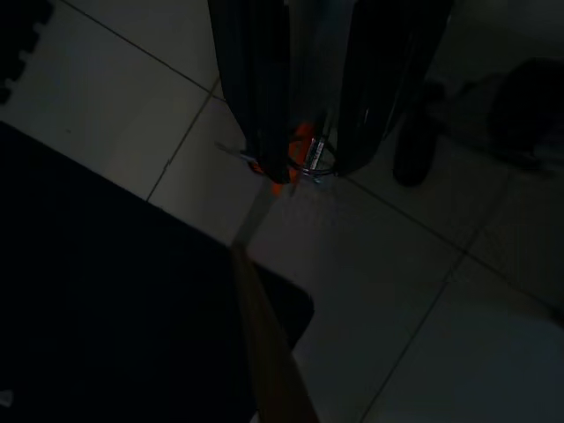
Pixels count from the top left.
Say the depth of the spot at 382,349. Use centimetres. That's 71.6 cm.
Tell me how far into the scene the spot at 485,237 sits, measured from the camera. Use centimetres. Roughly 70.0 cm from the viewpoint.
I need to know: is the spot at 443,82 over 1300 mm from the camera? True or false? False.
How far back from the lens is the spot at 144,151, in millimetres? About 656 mm.
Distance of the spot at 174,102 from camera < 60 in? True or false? True.
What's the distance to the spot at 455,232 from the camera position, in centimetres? 69.6 cm from the camera.
